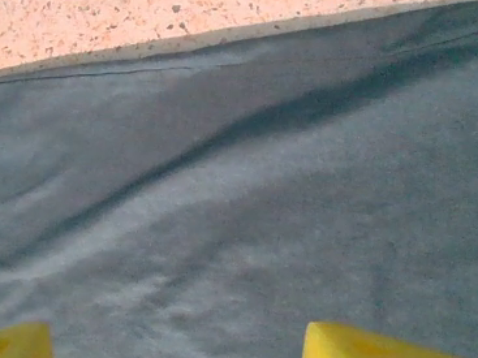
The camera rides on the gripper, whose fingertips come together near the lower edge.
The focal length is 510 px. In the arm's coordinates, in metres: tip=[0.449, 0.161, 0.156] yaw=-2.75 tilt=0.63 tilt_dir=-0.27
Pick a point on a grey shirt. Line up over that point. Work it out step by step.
Grey shirt: pixel (245, 192)
Going straight down, the gripper lands at: (341, 212)
Gap right in the picture ≈ -0.043 m
Gap up in the picture ≈ 0.006 m
Picture right, in the arm's axes = (cos(yaw), sin(yaw)) = (cos(-2.75), sin(-2.75)) = (-0.924, -0.382)
Picture up, in the arm's axes = (-sin(yaw), cos(yaw)) = (0.382, -0.924)
Move = gap right · picture right + gap up · picture up = -0.043 · (-0.924, -0.382) + 0.006 · (0.382, -0.924) = (0.042, 0.011) m
Goal = tip + move = (0.449, 0.161) + (0.042, 0.011) = (0.491, 0.172) m
Distance to move = √(0.042² + 0.011²) = 0.043 m
Already lined up (within 0.02 m)? 0.043 ≥ 0.02, so no
